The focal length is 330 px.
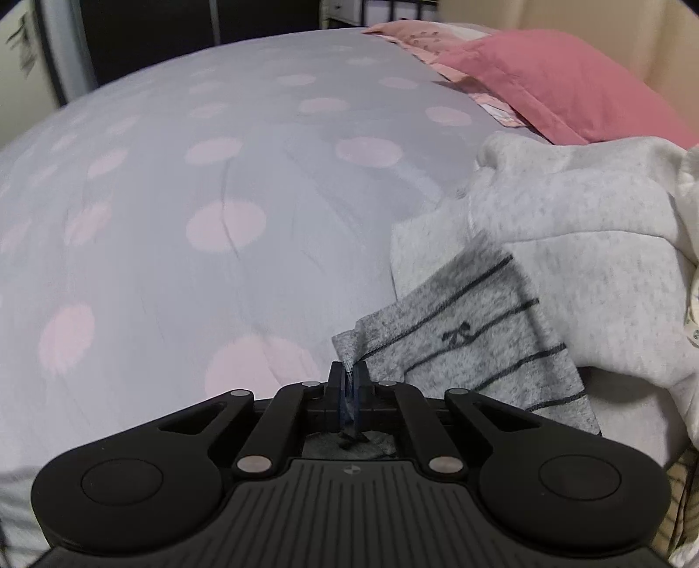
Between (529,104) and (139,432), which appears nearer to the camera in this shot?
(139,432)

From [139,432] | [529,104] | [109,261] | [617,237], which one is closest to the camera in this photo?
[139,432]

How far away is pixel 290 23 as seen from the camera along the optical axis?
53.04 inches

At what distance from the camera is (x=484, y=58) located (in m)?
0.41

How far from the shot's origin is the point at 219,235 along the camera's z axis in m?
0.25

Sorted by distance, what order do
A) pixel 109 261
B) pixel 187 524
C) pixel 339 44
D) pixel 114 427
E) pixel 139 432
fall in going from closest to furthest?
pixel 187 524 < pixel 139 432 < pixel 114 427 < pixel 109 261 < pixel 339 44

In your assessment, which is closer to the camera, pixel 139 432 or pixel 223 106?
pixel 139 432

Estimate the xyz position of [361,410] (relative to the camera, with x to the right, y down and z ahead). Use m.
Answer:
(0.003, 0.036, 0.095)

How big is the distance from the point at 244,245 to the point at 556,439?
240mm

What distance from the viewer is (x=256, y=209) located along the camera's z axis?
273 millimetres

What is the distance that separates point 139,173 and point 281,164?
18.7 centimetres

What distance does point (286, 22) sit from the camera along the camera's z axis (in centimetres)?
133.4

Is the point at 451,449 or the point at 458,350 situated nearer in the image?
the point at 451,449

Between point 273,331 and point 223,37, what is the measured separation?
74.80 inches

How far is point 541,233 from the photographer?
149mm

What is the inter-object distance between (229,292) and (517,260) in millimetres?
185

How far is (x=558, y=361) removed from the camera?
0.13 m

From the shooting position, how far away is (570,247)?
0.14 m

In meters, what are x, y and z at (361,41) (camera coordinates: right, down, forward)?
(0.025, -0.685, 0.709)

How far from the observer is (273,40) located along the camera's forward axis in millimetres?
753

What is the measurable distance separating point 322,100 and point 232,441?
18.58 inches

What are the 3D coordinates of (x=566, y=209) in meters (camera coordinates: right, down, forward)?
(0.116, -0.044, 0.145)

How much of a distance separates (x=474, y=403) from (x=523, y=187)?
0.14 metres
